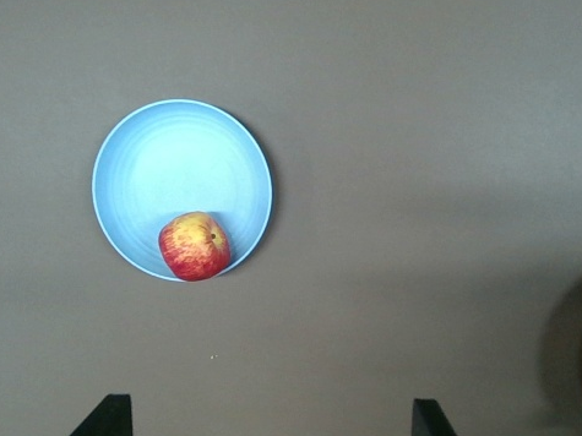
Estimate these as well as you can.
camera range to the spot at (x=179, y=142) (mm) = 539
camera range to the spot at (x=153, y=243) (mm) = 552
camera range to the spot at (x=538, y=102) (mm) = 522
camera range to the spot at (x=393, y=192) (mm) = 540
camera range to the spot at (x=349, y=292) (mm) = 555
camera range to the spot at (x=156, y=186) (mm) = 546
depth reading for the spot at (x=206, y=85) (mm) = 538
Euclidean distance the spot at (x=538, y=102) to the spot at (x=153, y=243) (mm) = 460
